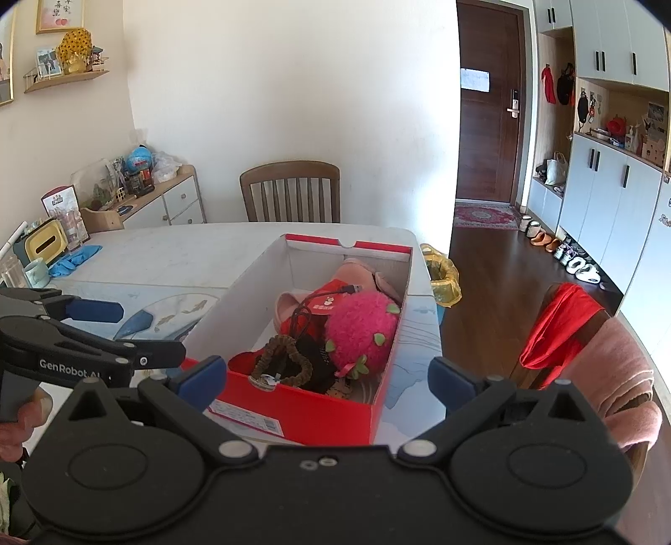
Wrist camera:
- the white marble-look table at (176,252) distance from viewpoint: 72 cm
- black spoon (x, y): no black spoon in this image
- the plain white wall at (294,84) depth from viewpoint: 114 cm
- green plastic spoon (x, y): can't see any green plastic spoon
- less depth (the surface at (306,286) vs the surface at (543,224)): the surface at (306,286)
